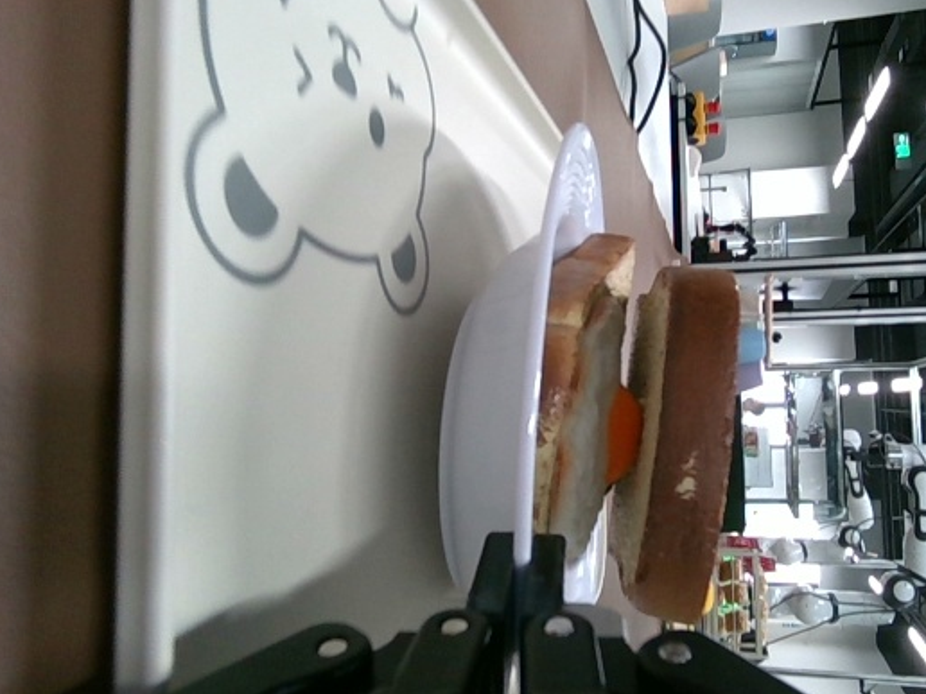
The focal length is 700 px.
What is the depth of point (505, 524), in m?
0.167
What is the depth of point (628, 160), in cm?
74.5
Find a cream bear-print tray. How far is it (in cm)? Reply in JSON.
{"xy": [343, 147], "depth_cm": 17.8}
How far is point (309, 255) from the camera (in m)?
0.162
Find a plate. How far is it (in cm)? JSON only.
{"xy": [496, 363], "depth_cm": 17.6}
